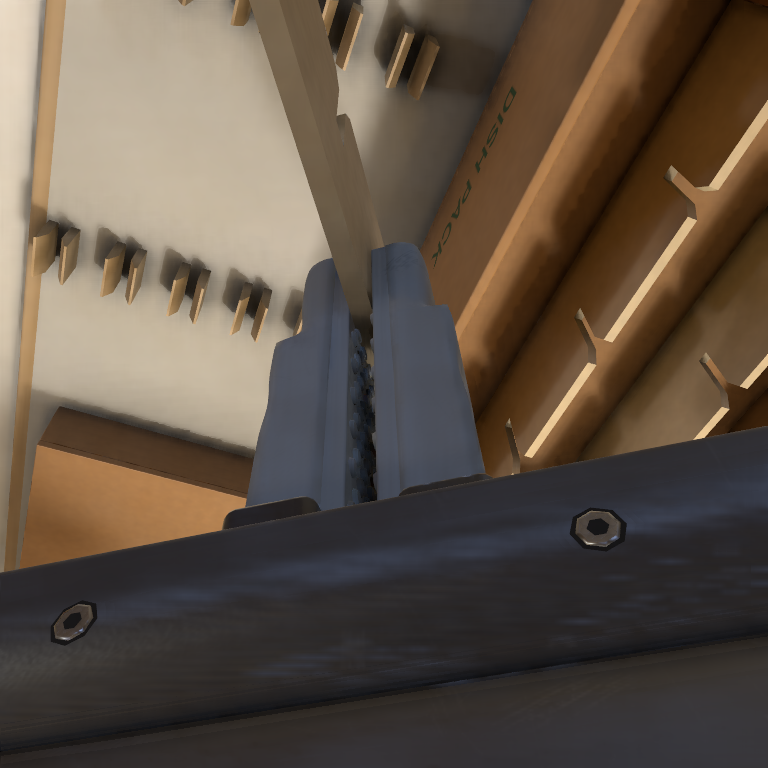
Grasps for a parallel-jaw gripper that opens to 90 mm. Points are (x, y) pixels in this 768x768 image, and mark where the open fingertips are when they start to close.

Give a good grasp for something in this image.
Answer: [[169, 319], [191, 246]]

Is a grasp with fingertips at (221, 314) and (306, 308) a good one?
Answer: No

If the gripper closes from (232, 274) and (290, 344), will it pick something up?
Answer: No

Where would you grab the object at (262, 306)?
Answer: [[252, 350], [273, 267]]

